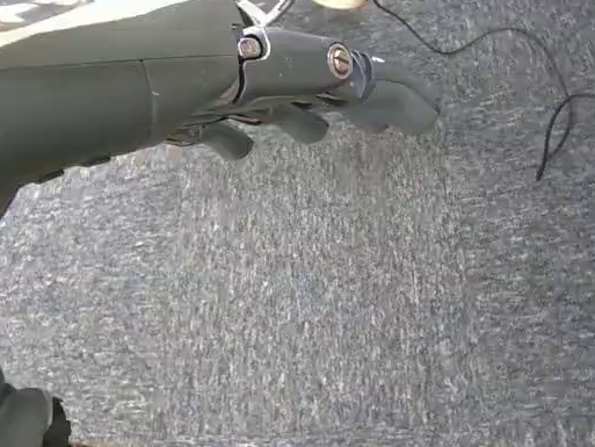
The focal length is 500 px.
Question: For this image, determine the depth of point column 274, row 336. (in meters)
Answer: Approximately 0.837 m

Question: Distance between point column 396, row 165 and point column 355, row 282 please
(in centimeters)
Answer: Approximately 23.1 cm

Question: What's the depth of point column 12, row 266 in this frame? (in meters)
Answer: Approximately 1.101 m

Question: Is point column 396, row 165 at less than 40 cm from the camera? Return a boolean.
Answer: False

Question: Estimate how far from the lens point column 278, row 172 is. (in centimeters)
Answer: Approximately 97.8 cm

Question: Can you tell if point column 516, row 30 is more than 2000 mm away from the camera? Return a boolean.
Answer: False

